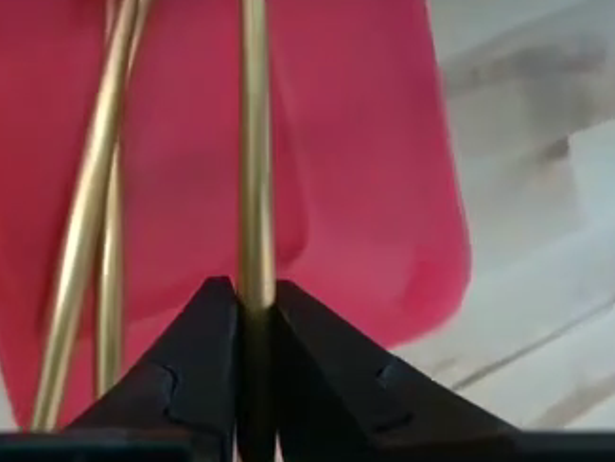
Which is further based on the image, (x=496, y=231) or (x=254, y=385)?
(x=496, y=231)

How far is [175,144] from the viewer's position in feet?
0.654

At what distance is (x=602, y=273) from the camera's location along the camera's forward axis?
324 millimetres

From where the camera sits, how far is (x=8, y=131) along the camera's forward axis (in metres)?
0.169

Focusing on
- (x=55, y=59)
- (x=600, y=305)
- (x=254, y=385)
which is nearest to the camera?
(x=254, y=385)

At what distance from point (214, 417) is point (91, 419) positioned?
12mm

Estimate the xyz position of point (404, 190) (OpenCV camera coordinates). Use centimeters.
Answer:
(2.8, -1.3, 19.3)

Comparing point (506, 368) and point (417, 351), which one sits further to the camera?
point (506, 368)

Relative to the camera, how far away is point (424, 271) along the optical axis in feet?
0.619

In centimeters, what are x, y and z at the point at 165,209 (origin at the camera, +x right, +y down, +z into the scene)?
(-4.7, -0.7, 20.0)

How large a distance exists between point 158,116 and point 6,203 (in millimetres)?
56

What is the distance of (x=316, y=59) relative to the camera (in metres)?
0.210

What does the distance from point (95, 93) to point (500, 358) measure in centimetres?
21.1

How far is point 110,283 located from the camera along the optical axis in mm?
172

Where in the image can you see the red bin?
(379,76)

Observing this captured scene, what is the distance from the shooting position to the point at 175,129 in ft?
0.652

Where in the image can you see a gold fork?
(250,135)

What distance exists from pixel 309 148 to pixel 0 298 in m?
0.115

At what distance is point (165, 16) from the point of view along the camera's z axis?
19.2cm
